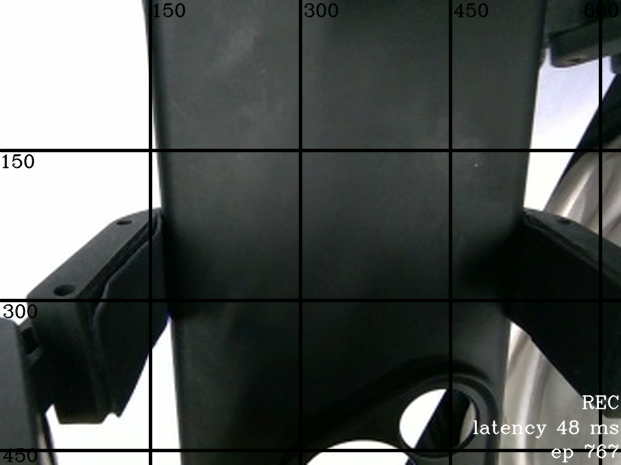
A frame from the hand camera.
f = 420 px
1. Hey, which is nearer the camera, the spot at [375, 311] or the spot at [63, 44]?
The spot at [375, 311].
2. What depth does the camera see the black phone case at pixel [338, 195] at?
Around 3.1 inches.
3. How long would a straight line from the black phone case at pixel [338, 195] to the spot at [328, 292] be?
Around 0.8 inches.
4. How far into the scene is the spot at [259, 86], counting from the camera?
Around 3.0 inches.
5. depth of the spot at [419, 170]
Around 3.1 inches.
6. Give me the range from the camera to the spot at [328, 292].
Around 3.3 inches.
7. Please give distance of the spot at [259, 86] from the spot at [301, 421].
Around 2.7 inches.
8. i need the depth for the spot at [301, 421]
Around 3.6 inches.
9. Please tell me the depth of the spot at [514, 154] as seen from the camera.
Around 3.1 inches.
